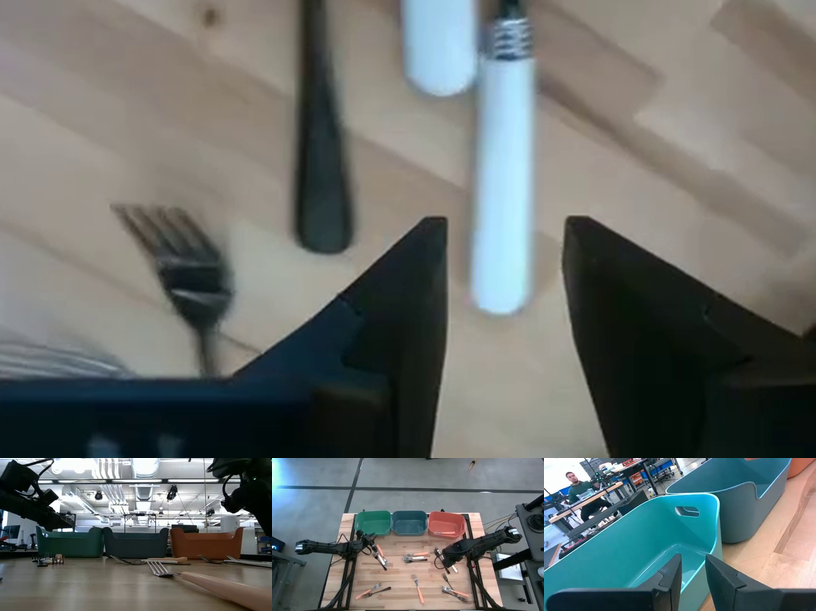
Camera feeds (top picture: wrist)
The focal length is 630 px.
Operator: sideways and vertical correction to aim the gripper at the black utensil located at (x=313, y=51)?
Robot: left 50 mm, then up 21 mm
Operator: How far apart are the fingertips and the white-handled fork located at (x=504, y=185)?
Robot: ~67 mm
Operator: Along the direction of approach, how far does the black utensil located at (x=313, y=51) lie ahead of the tips?
Robot: ~68 mm
